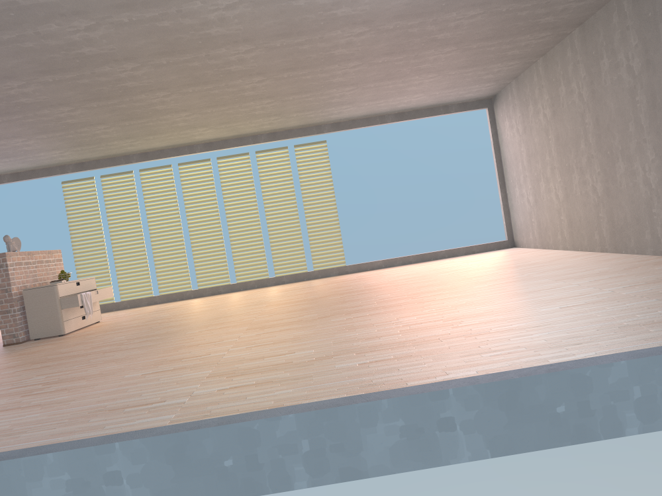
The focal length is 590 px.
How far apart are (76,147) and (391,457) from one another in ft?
25.6

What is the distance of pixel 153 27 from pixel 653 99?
14.0 ft

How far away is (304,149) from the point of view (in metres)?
9.58

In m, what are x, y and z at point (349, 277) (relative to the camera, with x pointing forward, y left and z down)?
(8.84, -0.27, 0.44)

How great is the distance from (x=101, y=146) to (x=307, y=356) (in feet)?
21.0

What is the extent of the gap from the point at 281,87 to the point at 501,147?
14.0 ft

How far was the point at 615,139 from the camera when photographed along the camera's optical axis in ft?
19.5

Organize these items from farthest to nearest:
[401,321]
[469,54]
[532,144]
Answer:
1. [532,144]
2. [469,54]
3. [401,321]

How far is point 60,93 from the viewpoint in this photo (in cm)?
578

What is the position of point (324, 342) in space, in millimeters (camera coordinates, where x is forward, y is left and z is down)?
(3763, 45, 604)

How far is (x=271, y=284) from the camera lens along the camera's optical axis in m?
9.60

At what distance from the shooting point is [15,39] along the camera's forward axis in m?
4.34

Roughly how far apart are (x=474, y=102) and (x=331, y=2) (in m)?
5.53

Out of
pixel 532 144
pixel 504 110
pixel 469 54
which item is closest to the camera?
pixel 469 54

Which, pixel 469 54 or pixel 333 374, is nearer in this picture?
pixel 333 374

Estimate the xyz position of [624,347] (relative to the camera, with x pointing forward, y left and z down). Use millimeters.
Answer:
(2512, -1254, 426)

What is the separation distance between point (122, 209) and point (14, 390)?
6132mm

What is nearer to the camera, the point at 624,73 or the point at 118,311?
the point at 624,73

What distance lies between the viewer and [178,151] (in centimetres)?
953

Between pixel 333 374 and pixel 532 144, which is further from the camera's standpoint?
pixel 532 144

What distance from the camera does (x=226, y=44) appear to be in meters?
5.15

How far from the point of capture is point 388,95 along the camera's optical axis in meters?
8.17

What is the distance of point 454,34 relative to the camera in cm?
589
